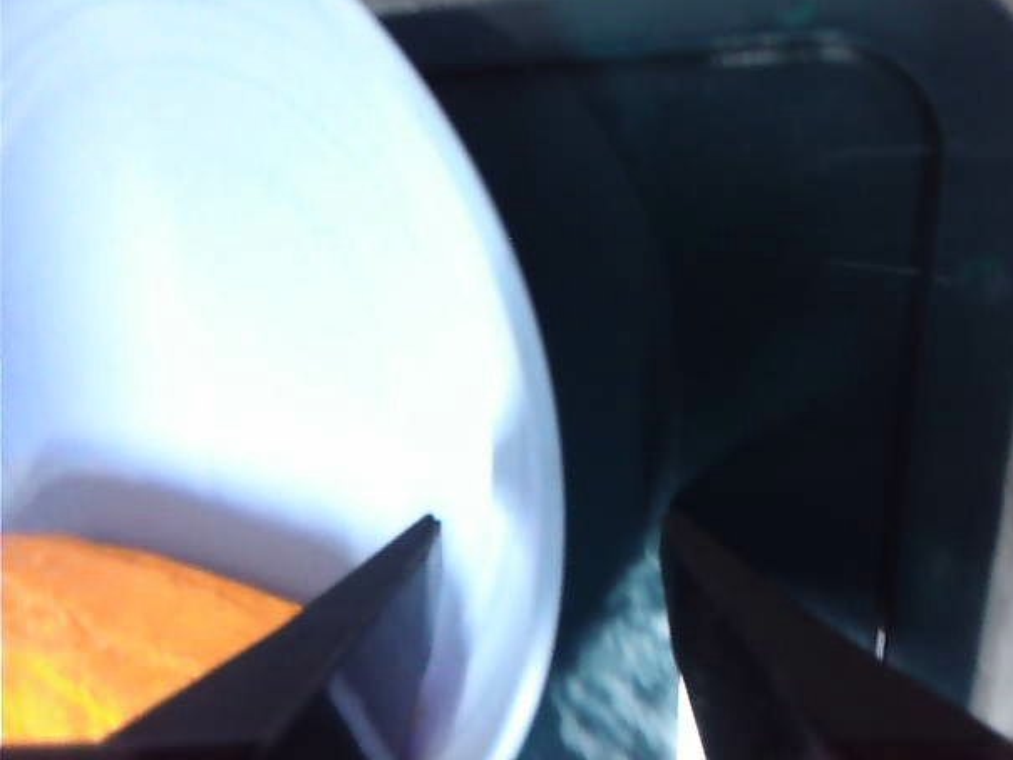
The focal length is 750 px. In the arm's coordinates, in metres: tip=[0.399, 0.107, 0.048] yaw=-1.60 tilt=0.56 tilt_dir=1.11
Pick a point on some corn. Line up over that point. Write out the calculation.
Corn: at (101, 626)
Spot straight below the gripper: (568, 528)
Offset right in the image ≈ -0.086 m
Offset up in the image ≈ -0.028 m
Image right, in the arm's axes = (cos(yaw), sin(yaw)) = (cos(-1.60), sin(-1.60)) = (-0.029, -1.000)
Image up, in the arm's axes = (-sin(yaw), cos(yaw)) = (1.000, -0.029)
Move = offset right * image right + offset up * image up = -0.086 * (-0.029, -1.000) + (-0.028) * (1.000, -0.029) = (-0.026, 0.087) m
New position = tip + move = (0.399, 0.107) + (-0.026, 0.087) = (0.373, 0.194) m
Distance to move = sqrt((-0.026)^2 + 0.087^2) = 0.091 m
Already lined up (within 0.02 m)? 0.091 >= 0.02, so no
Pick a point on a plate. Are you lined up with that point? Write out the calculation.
Plate: at (251, 292)
Spot straight below the gripper: (568, 528)
Offset right in the image ≈ -0.073 m
Offset up in the image ≈ 0.037 m
Image right, in the arm's axes = (cos(yaw), sin(yaw)) = (cos(-1.60), sin(-1.60)) = (-0.029, -1.000)
Image up, in the arm's axes = (-sin(yaw), cos(yaw)) = (1.000, -0.029)
Move = offset right * image right + offset up * image up = -0.073 * (-0.029, -1.000) + 0.037 * (1.000, -0.029) = (0.039, 0.072) m
New position = tip + move = (0.399, 0.107) + (0.039, 0.072) = (0.438, 0.179) m
Distance to move = sqrt(0.039^2 + 0.072^2) = 0.082 m
Lined up (within 0.02 m)? 0.082 >= 0.02, so no
